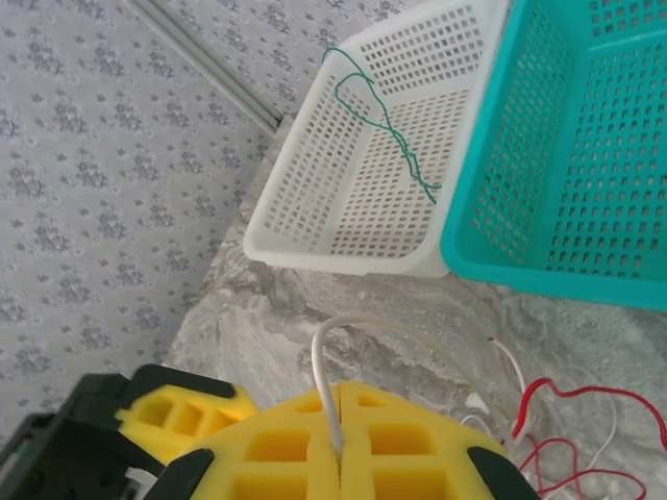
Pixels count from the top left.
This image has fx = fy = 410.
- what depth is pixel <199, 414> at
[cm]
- 14.5cm from the camera.
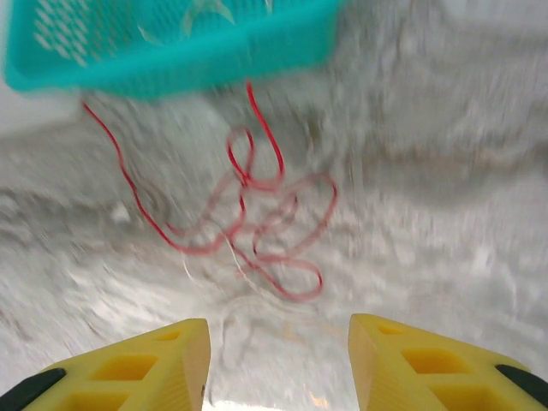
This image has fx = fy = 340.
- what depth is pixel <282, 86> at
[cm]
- 27.9cm from the camera.
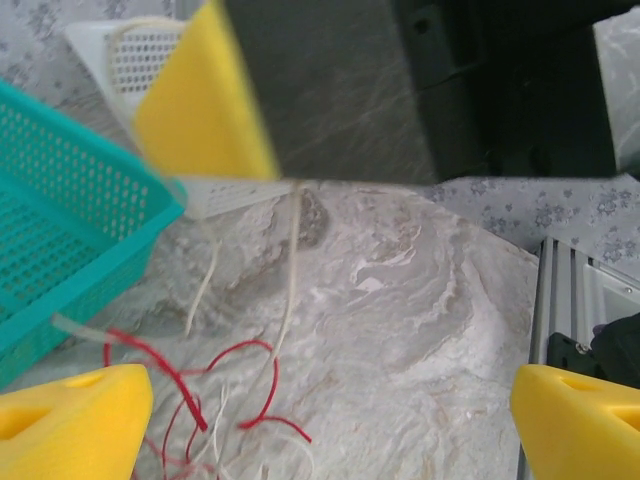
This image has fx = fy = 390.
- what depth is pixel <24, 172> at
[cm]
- 41.4cm from the camera.
